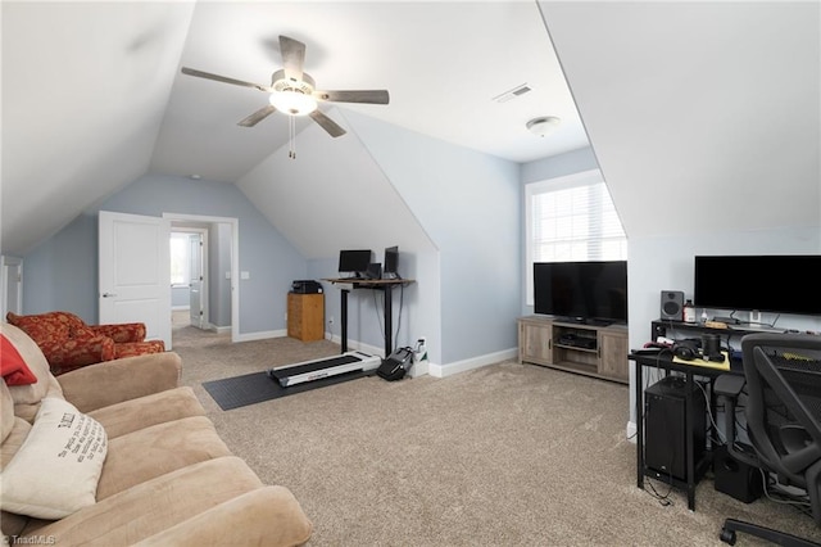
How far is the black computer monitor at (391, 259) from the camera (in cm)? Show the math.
Opposite edges: (392, 246), (391, 277)
Physical size ≈ 39.0 cm
Size in pixels = sqrt((392 - 391)^2 + (277 - 246)^2) = 31 px
Focal length ≈ 370 px
Depth = focal length * physical size / size in pixels = 370 * 39.0 / 31 = 465.5 cm
